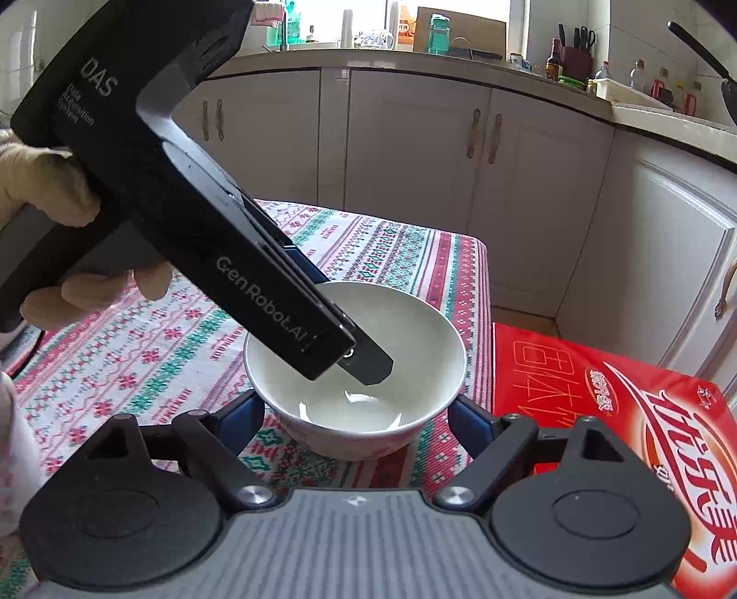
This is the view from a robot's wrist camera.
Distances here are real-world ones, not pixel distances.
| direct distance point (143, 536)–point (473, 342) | 25.4 cm |
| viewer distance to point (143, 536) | 3.8 cm |
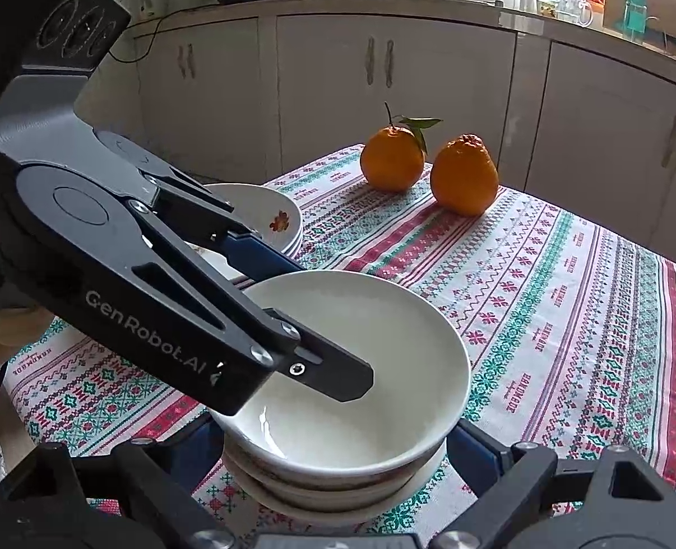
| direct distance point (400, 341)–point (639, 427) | 21.9 cm |
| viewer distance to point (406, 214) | 47.0 cm |
